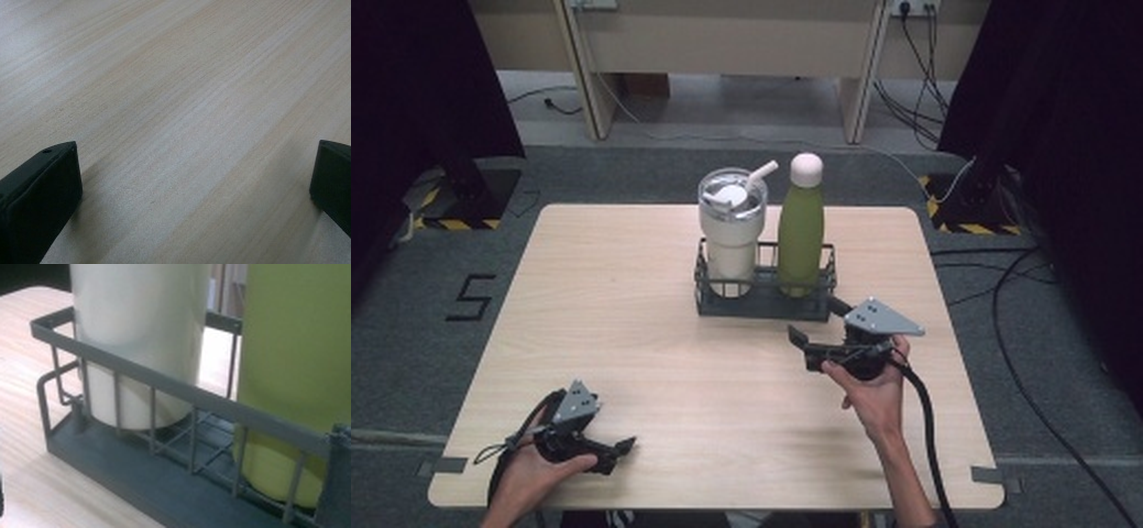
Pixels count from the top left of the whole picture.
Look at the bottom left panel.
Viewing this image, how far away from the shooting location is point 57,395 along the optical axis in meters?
0.38

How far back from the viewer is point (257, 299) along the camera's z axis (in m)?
0.18

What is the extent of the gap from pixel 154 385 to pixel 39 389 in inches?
4.36

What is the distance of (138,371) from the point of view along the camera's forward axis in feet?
0.71

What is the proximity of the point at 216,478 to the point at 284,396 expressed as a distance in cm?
9.4

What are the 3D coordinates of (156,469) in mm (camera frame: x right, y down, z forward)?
(-13, 47, 271)

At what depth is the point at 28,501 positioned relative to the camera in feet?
0.88

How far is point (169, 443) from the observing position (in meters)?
0.25

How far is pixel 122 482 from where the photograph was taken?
0.27m

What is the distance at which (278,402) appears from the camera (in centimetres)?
18.6

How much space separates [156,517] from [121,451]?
0.174 feet

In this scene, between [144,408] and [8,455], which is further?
[8,455]

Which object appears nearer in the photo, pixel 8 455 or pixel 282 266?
pixel 282 266

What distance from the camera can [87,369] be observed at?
250 millimetres

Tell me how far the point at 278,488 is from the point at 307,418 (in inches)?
1.70

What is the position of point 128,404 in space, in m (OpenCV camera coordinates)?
(-0.028, 0.005, 0.249)

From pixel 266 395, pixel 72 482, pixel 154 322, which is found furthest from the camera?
pixel 72 482
